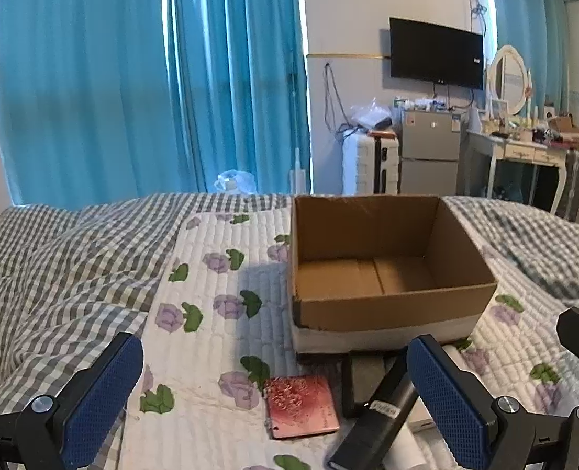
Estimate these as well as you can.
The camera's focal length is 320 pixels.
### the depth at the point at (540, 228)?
0.497 meters

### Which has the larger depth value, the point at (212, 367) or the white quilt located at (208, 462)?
the point at (212, 367)

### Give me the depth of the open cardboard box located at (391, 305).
0.282 meters

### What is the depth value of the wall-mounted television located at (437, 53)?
1.765 meters

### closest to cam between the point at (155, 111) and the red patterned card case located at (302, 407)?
the red patterned card case located at (302, 407)

